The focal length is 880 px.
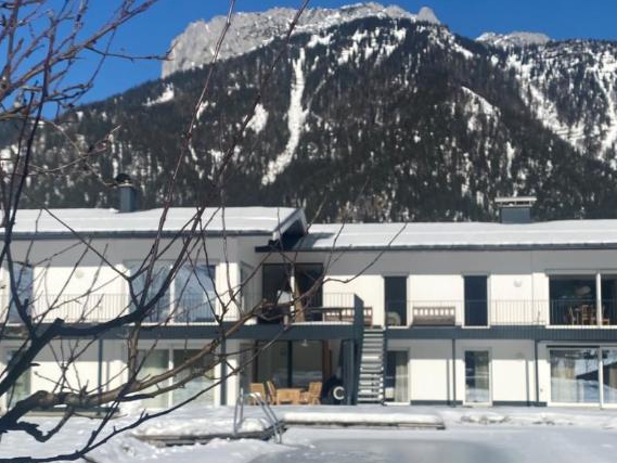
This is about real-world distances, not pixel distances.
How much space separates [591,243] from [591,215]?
154ft

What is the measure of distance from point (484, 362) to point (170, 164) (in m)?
22.9

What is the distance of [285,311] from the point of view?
8.13ft

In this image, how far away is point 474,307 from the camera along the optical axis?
81.6 feet

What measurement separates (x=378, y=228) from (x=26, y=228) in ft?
35.0

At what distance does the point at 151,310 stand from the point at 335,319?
21.5 metres

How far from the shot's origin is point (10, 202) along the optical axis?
1975 millimetres

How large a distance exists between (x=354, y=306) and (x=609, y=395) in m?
7.49

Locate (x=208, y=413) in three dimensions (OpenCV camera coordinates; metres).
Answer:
(-2.06, 3.76, 18.02)

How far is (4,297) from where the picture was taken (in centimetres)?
2019

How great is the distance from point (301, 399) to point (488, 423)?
5.22m

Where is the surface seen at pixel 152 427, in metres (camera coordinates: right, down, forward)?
(-2.53, 3.18, 14.14)

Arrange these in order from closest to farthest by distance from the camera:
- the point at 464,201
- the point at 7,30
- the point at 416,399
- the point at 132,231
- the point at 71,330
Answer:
1. the point at 7,30
2. the point at 71,330
3. the point at 132,231
4. the point at 416,399
5. the point at 464,201

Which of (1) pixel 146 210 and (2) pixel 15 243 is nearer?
(2) pixel 15 243

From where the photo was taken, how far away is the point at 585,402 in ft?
77.6

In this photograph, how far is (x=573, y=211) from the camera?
71910 mm

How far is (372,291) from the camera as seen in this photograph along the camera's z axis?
25.2 m

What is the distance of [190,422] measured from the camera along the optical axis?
50.7 feet

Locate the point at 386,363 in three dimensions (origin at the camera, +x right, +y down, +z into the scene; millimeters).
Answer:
(2209, 3743, 24650)

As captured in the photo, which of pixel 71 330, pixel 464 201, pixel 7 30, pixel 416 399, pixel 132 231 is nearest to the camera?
pixel 7 30

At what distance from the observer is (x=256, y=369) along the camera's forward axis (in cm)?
2397

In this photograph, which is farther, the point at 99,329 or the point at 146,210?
the point at 146,210
